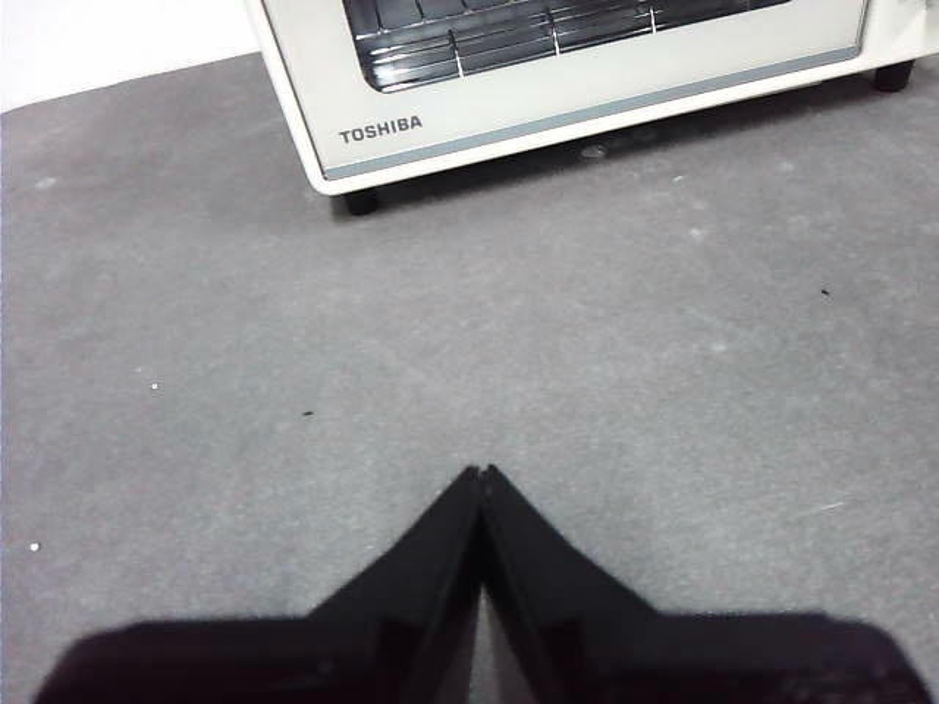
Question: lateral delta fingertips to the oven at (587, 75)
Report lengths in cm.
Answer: Right by 5.4 cm.

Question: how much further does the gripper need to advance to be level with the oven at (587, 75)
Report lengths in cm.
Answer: 26.9 cm.

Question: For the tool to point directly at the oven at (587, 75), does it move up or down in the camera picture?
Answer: Up.

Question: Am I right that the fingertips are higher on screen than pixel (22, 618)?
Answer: Yes.

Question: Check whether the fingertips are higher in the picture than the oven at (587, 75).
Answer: No.

